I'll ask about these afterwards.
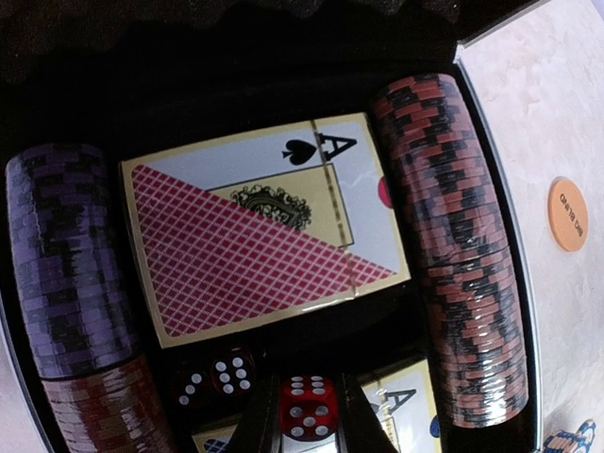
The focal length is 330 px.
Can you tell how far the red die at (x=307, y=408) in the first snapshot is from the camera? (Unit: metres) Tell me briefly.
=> It's roughly 0.083m from the lens.
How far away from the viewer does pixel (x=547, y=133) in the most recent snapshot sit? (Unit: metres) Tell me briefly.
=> About 0.181m.
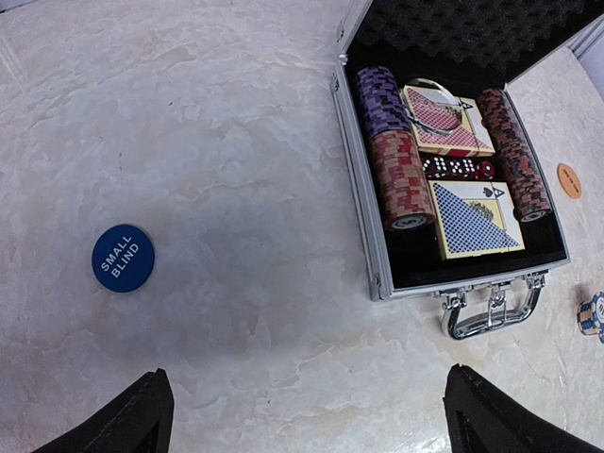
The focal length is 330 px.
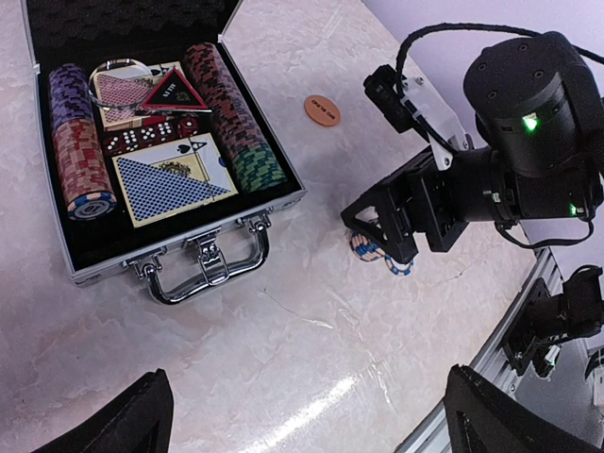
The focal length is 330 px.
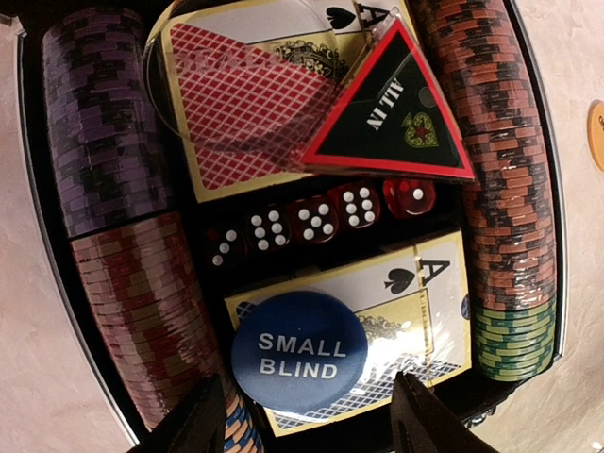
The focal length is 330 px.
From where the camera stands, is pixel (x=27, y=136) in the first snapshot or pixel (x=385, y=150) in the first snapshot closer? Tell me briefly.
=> Pixel (x=27, y=136) in the first snapshot is nearer the lens.
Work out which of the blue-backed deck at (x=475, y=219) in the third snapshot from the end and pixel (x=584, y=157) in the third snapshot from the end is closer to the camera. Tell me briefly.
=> The blue-backed deck at (x=475, y=219) in the third snapshot from the end, I think.
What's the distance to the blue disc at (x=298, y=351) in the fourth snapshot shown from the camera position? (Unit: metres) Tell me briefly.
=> Roughly 0.109m.
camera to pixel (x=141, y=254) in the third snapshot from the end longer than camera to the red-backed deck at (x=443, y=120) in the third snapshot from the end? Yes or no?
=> No.
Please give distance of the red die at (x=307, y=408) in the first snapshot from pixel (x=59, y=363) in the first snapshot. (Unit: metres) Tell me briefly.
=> ~0.072m
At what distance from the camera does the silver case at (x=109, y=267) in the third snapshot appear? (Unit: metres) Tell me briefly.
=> The depth is 0.201m.
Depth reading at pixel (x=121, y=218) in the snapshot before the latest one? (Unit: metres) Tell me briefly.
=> Maybe 0.224m.
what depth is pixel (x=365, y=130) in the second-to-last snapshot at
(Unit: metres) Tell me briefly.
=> Estimated at 0.416m.
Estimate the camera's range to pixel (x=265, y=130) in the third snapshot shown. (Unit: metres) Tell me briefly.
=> The camera is 0.305m from pixel (x=265, y=130) in the third snapshot shown.
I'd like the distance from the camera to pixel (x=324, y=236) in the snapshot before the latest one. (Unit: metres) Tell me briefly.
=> The depth is 0.323m.
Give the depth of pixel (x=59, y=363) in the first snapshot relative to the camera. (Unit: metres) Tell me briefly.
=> 0.072m from the camera.
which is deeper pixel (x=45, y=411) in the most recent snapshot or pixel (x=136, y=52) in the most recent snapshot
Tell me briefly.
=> Probably pixel (x=45, y=411) in the most recent snapshot.
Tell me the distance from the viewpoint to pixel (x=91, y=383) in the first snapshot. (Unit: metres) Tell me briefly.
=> Somewhere near 0.075m.
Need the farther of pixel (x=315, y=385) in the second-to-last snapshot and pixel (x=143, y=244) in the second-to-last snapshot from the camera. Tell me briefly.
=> The more distant is pixel (x=315, y=385) in the second-to-last snapshot.
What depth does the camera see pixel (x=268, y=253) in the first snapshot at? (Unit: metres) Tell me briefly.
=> 0.106m, roughly.
